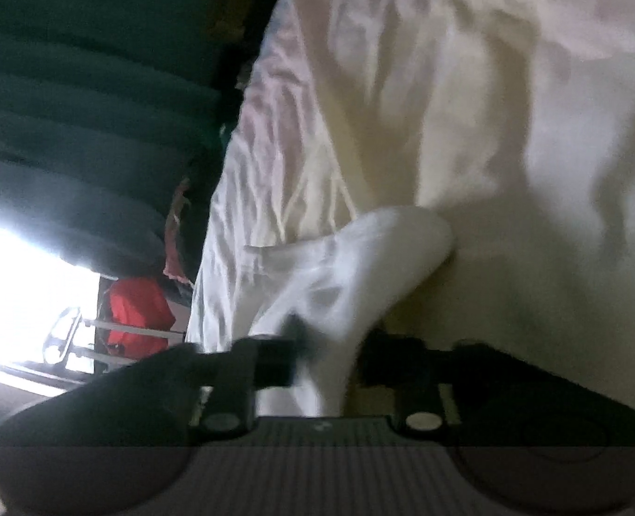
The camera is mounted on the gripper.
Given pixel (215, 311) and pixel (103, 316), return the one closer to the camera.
pixel (215, 311)
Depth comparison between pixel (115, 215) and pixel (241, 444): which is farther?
pixel (115, 215)
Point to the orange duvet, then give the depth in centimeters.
I can't see the orange duvet here.
